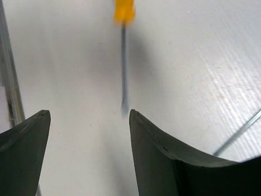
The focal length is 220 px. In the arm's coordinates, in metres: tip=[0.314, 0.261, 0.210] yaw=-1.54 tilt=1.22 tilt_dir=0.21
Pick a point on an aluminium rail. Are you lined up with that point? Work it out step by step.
Aluminium rail: pixel (3, 60)
Where the gripper would land if lowered vertically: (150, 138)
Gap right in the picture ≈ -0.338 m
Gap up in the picture ≈ 0.190 m
Picture right, in the arm's axes = (cos(yaw), sin(yaw)) = (cos(-1.54), sin(-1.54)) = (0.031, -1.000)
Picture up, in the arm's axes = (-sin(yaw), cos(yaw)) = (1.000, 0.031)
Move = gap right · picture right + gap up · picture up = -0.338 · (0.031, -1.000) + 0.190 · (1.000, 0.031) = (0.180, 0.344) m
Goal = tip + move = (0.314, 0.261) + (0.180, 0.344) = (0.494, 0.605) m
Distance to move = √(0.180² + 0.344²) = 0.388 m
Lined up (within 0.02 m)? 0.388 ≥ 0.02, so no
